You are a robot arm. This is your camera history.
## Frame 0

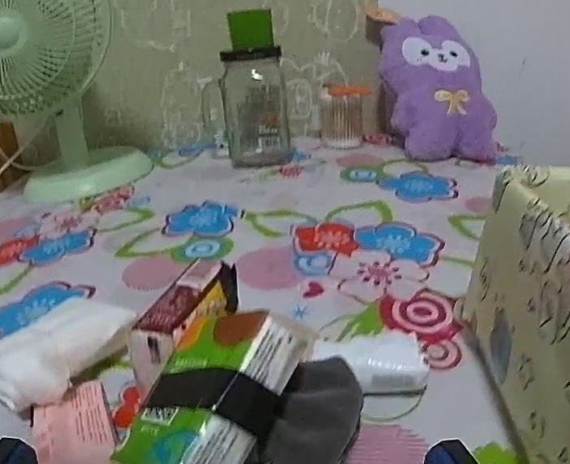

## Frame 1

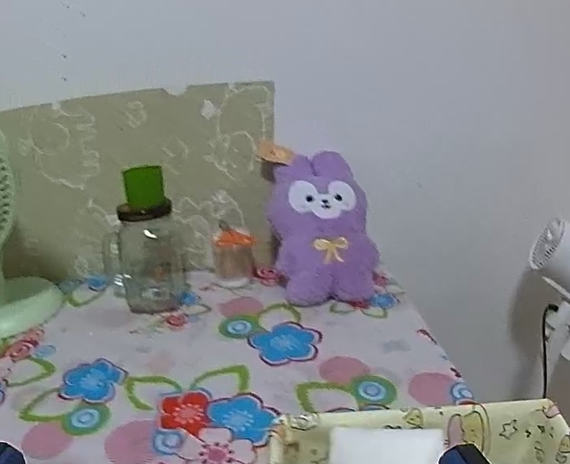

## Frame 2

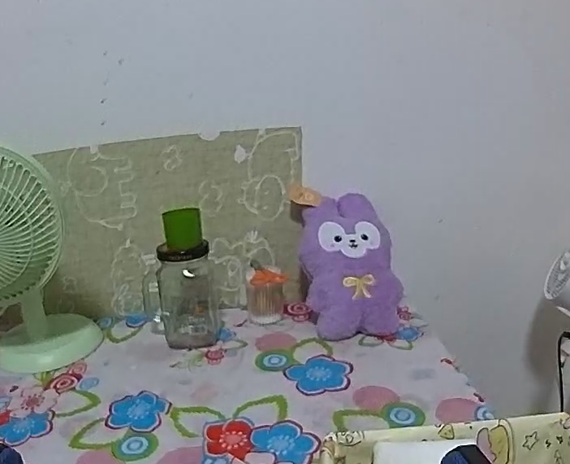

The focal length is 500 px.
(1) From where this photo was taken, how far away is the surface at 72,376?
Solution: 602 millimetres
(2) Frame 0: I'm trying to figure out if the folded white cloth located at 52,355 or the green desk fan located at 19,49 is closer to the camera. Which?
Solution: The folded white cloth
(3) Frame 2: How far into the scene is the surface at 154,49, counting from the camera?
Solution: 714 millimetres
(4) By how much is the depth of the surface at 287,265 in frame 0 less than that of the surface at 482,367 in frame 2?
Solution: 536 millimetres
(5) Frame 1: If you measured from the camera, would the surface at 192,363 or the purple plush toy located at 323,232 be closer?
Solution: The surface at 192,363
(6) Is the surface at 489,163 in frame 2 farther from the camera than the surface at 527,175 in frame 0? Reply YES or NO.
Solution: YES
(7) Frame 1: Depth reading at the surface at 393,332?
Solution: 585 millimetres
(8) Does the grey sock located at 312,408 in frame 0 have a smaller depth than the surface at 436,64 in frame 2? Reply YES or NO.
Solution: YES
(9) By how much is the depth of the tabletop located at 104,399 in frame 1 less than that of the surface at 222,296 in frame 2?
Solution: 353 millimetres
